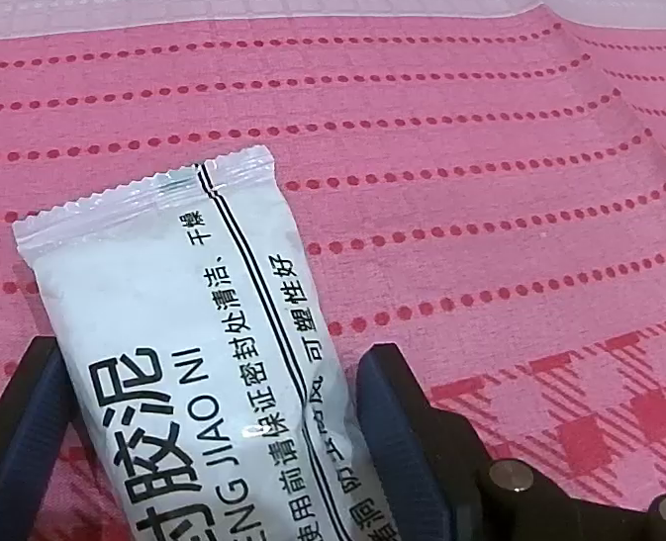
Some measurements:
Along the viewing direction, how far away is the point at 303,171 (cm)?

About 15.6cm.

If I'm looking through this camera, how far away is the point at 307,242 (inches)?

About 5.7in from the camera.

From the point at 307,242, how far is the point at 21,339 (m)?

Roughly 0.068m.

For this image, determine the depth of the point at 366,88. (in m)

Looks like 0.179m.

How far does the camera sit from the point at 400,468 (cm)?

I'd estimate 8.9cm.

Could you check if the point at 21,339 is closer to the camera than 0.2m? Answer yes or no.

Yes

